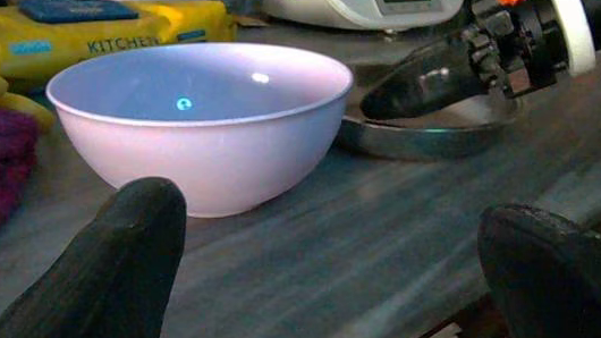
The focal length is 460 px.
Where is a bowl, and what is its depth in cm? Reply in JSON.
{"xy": [234, 120], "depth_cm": 16.7}
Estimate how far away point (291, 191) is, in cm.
24.4
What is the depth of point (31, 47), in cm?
34.8
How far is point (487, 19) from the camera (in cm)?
23.8
